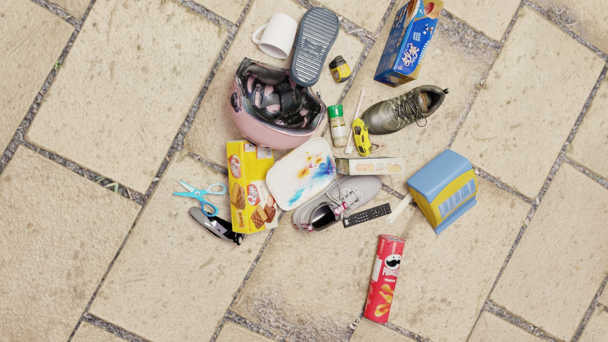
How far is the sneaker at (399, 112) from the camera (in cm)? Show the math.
Edges: (366, 123), (448, 91)
Real span across the line of sight ≈ 23.2 cm
Apparent span = √((448 - 366)² + (123 - 91)²) = 88 px
Focal length ≈ 440 px
Depth = focal length · real span / apparent span = 440 · 23.2 / 88 = 116.0 cm
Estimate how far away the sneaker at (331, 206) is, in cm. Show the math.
Edges: (298, 230), (375, 175)
Real span across the line of sight ≈ 24.5 cm
Apparent span = √((375 - 298)² + (230 - 175)²) = 95 px
Depth = focal length · real span / apparent span = 440 · 24.5 / 95 = 113.5 cm
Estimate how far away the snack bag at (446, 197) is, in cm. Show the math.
Edges: (419, 208), (472, 166)
Real span across the line of sight ≈ 18.5 cm
Apparent span = √((472 - 419)² + (208 - 166)²) = 68 px
Depth = focal length · real span / apparent span = 440 · 18.5 / 68 = 119.7 cm
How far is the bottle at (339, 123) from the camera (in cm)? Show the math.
Edges: (334, 105), (341, 146)
Real span across the line of sight ≈ 11.3 cm
Apparent span = √((341 - 334)² + (146 - 105)²) = 42 px
Depth = focal length · real span / apparent span = 440 · 11.3 / 42 = 118.4 cm
